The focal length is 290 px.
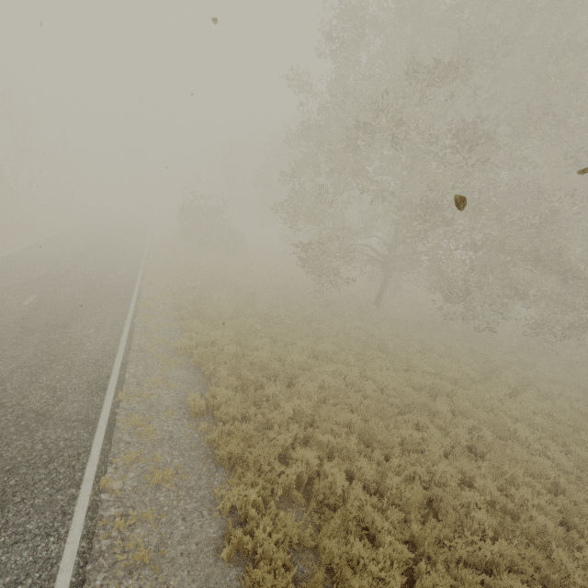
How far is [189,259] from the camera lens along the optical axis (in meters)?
22.5

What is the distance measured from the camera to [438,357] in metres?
13.8

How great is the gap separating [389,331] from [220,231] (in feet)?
64.7

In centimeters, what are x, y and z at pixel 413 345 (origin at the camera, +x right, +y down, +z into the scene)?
(608, 263, 1490)

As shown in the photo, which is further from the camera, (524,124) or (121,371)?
(524,124)

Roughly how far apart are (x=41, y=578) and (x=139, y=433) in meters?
2.82

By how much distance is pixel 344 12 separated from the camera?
520 inches

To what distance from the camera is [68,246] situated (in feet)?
70.1

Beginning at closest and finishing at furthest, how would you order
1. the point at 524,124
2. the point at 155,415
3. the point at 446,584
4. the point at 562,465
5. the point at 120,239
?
the point at 446,584
the point at 155,415
the point at 562,465
the point at 524,124
the point at 120,239

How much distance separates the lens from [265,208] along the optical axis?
35.0 metres

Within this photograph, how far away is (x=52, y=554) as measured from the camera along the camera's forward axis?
425 cm

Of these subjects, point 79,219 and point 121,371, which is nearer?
point 121,371

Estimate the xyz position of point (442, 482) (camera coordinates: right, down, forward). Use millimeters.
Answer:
(3478, 4425, 6891)

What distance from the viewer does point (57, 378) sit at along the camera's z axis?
7.73 m

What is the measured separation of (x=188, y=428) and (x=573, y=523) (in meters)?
8.93

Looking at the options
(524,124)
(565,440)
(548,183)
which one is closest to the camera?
(565,440)

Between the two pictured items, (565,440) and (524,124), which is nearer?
(565,440)

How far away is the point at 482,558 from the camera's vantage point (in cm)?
537

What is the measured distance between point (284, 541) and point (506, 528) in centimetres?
453

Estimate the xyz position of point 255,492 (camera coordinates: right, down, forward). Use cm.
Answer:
(-71, 368, 544)

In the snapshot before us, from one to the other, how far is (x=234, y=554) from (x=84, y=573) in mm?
2115

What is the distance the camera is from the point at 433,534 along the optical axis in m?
5.33
